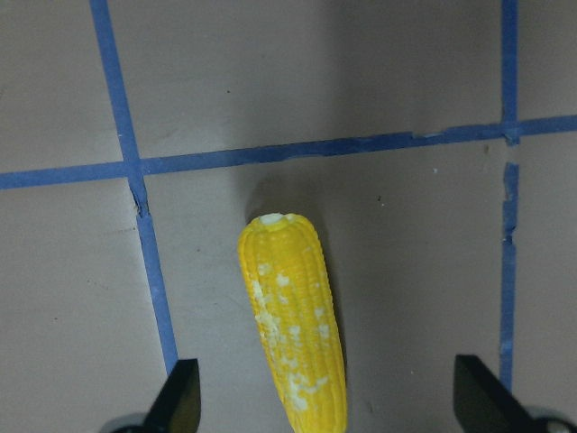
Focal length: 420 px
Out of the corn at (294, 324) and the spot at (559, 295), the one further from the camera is the spot at (559, 295).
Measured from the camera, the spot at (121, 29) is 0.24 m away.
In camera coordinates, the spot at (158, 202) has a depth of 0.26 m.
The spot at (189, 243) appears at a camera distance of 0.27 m.
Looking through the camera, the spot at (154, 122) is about 0.25 m away.
